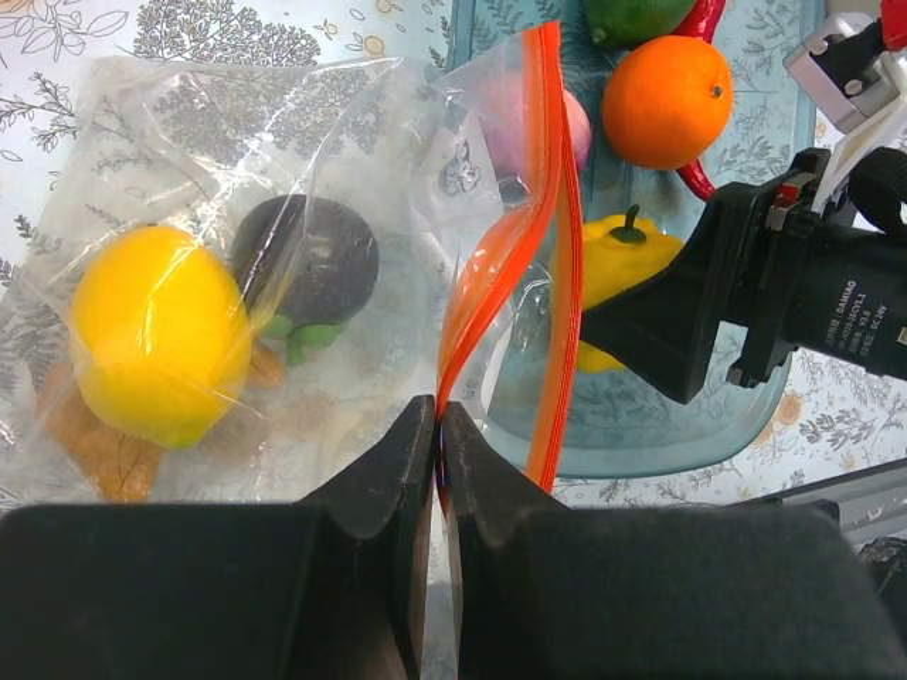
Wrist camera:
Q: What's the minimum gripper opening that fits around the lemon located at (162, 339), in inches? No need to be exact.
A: approx. 3 in
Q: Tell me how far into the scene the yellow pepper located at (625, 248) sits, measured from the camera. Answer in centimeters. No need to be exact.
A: approx. 32 cm
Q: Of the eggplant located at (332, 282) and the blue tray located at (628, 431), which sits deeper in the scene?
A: the blue tray
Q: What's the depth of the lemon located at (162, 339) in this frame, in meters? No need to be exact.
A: approx. 0.20 m
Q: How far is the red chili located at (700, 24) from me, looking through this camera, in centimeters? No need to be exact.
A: approx. 36 cm
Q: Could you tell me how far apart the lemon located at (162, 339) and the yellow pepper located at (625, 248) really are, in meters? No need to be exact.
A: approx. 0.24 m
